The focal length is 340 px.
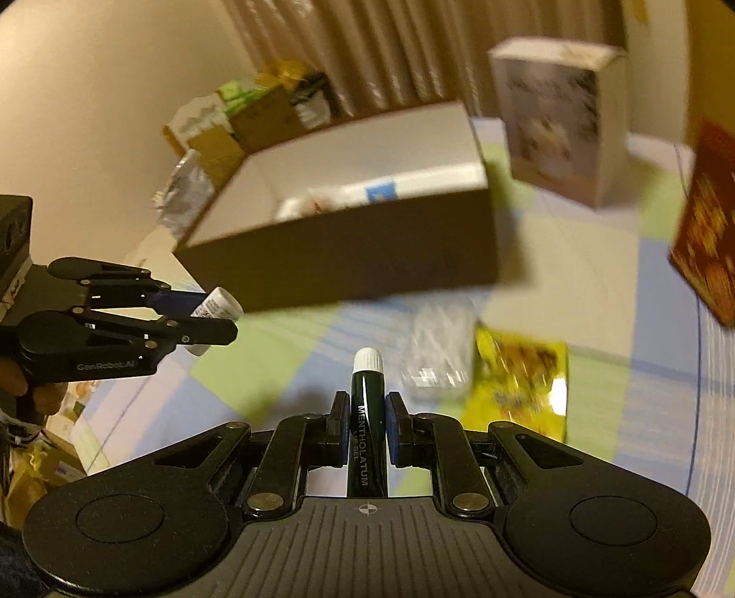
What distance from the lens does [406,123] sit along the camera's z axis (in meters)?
0.446

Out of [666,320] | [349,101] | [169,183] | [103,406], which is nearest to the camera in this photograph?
[666,320]

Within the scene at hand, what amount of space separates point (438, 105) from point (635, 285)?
0.333m

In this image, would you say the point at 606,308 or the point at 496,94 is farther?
the point at 496,94

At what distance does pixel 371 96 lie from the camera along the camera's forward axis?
1487mm

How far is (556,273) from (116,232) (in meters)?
1.813

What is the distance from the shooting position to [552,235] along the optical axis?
1.147 feet

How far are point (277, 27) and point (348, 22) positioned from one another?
48.1 cm

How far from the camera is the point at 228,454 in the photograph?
70mm

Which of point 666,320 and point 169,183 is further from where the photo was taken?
point 169,183

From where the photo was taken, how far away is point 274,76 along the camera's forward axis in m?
1.406

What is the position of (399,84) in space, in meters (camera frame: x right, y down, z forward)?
(0.141, -0.956, 1.345)

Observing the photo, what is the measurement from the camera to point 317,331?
369mm

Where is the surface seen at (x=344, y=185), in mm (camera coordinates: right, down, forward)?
(-37, -182, 541)

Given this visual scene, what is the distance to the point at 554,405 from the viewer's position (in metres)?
0.228

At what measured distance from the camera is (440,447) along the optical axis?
7.7cm

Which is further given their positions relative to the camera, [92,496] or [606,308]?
[606,308]

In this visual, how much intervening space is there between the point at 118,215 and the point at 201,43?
106.7 centimetres

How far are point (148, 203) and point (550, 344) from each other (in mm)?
1859

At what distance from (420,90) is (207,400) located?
150.3 cm

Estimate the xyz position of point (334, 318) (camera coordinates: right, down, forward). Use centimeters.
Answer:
(-3.5, 2.1, 37.3)

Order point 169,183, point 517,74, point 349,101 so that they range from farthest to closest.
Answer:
point 349,101, point 169,183, point 517,74

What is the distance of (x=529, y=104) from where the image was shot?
1.067 ft
